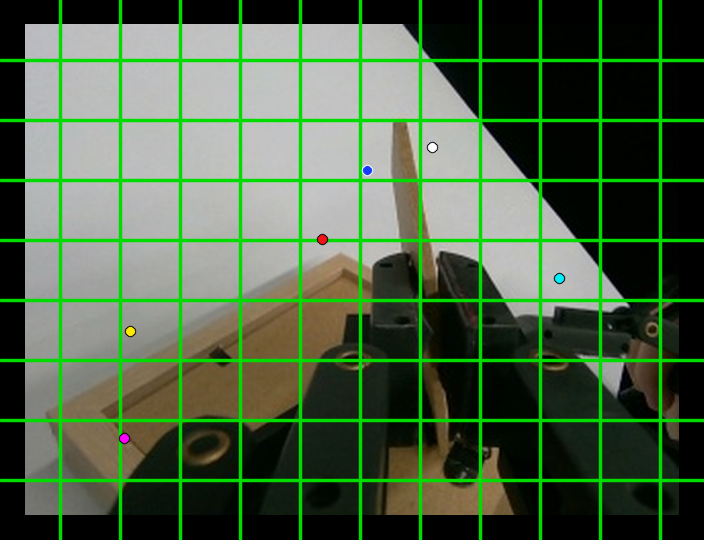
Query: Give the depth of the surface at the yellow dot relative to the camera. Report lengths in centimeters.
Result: 16 centimetres.
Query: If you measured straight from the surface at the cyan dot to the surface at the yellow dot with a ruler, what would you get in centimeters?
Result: 35 centimetres.
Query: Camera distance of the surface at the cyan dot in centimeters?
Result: 39 centimetres.
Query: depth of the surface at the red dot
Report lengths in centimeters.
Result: 24 centimetres.
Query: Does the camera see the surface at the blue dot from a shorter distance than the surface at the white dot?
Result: Yep.
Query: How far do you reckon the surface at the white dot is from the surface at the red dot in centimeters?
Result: 18 centimetres.
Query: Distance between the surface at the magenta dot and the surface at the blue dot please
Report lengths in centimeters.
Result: 23 centimetres.
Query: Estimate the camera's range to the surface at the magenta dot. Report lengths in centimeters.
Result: 11 centimetres.
